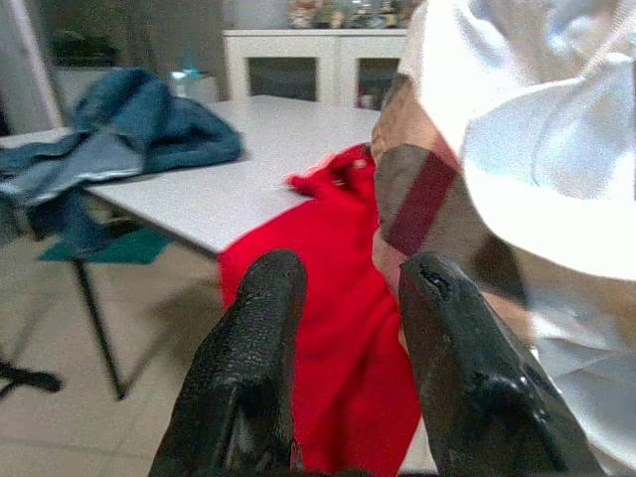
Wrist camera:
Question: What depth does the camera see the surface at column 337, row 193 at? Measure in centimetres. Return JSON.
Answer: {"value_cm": 47.6}

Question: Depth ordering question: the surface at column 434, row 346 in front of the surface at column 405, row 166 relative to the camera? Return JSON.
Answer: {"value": true}

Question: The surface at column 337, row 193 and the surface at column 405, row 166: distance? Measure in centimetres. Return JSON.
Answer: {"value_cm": 28.4}

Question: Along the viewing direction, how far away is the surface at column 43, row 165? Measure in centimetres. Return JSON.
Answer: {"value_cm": 55.0}

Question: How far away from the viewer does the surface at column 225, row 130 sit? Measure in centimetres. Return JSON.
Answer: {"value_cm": 68.3}

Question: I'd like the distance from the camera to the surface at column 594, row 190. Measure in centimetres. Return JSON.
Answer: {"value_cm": 14.5}

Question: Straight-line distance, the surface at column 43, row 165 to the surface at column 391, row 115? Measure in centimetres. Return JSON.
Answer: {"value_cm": 54.1}

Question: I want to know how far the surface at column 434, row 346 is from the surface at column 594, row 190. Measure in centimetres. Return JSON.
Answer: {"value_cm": 11.5}

